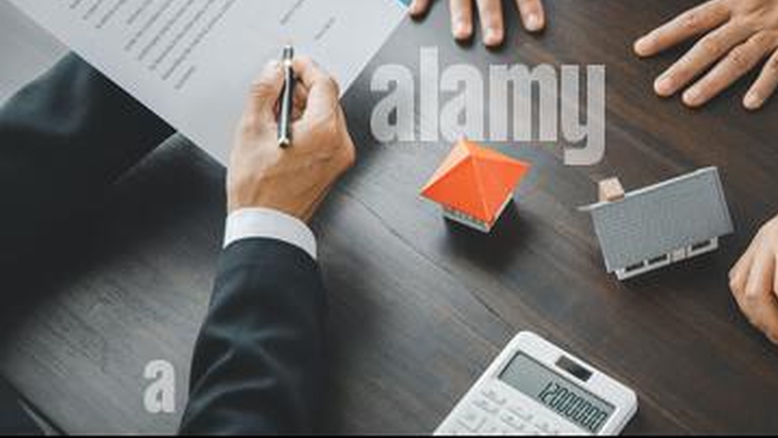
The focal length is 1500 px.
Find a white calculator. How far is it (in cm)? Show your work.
Location: (540, 395)
Edge pixels: (462, 397), (636, 395)
Span in pixels = sqrt((636 - 462)^2 + (397 - 395)^2) = 174 px
True span: about 10.9 cm
Depth = focal length * true span / span in pixels = 1500 * 10.9 / 174 = 94.0 cm
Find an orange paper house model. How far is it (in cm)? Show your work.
Location: (475, 185)
Edge pixels: (428, 198), (527, 165)
Span in pixels = sqrt((527 - 428)^2 + (198 - 165)^2) = 104 px
True span: about 7.0 cm
Depth = focal length * true span / span in pixels = 1500 * 7.0 / 104 = 101.0 cm
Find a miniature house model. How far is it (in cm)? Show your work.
Location: (659, 222)
Edge pixels: (597, 237), (727, 204)
Span in pixels = sqrt((727 - 597)^2 + (237 - 204)^2) = 134 px
True span: about 8.7 cm
Depth = focal length * true span / span in pixels = 1500 * 8.7 / 134 = 97.4 cm
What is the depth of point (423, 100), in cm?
108.6
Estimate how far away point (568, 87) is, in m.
1.083
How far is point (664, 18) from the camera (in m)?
1.111
